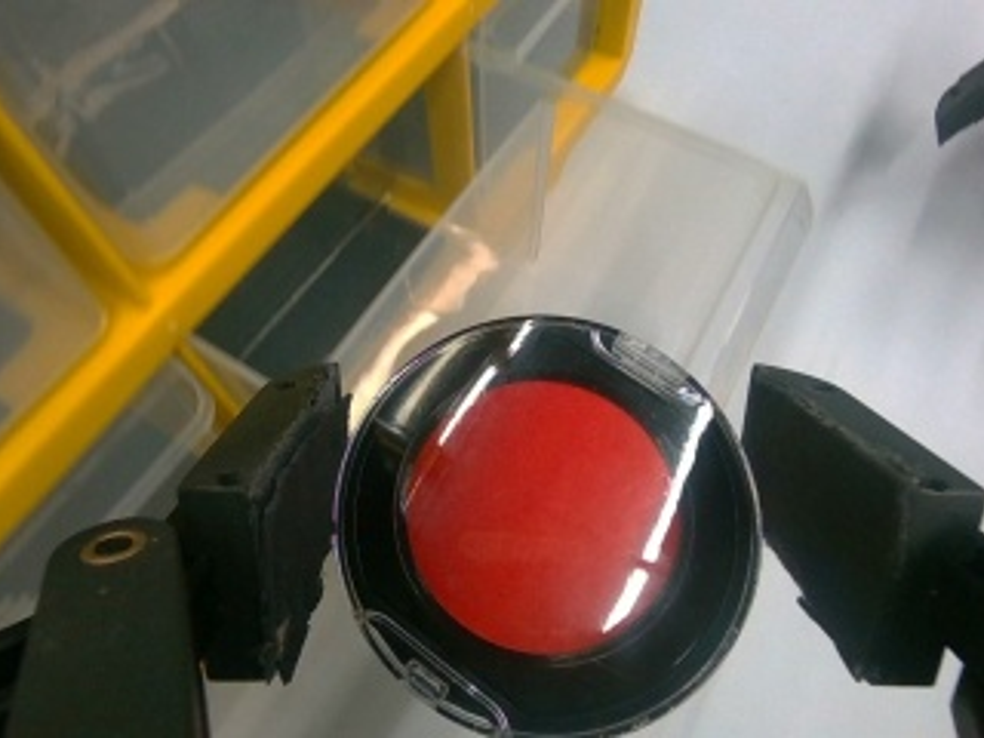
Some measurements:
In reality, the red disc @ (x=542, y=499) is three centimetres wide.
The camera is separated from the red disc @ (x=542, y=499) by eight centimetres.
